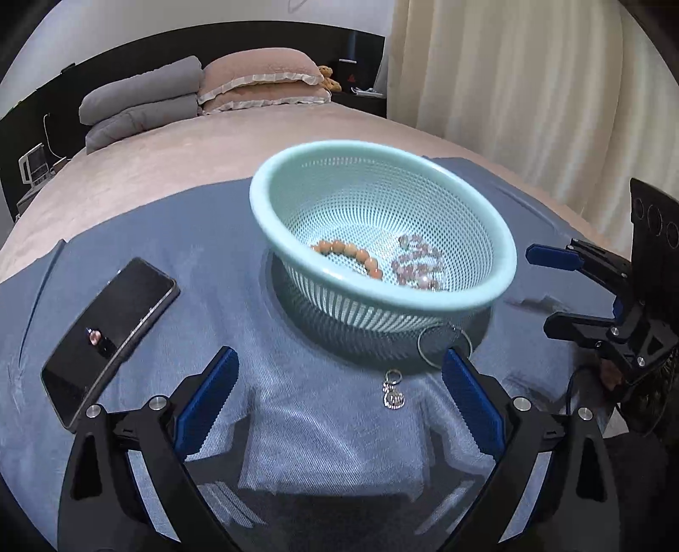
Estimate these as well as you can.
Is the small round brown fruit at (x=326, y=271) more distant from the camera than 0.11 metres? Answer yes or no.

This image doesn't seem to have a small round brown fruit in it.

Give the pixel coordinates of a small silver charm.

(x=394, y=390)

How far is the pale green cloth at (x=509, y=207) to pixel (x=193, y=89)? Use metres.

I don't see a pale green cloth.

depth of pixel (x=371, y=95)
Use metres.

1.376 metres

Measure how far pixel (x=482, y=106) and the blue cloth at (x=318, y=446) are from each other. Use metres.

1.398 metres

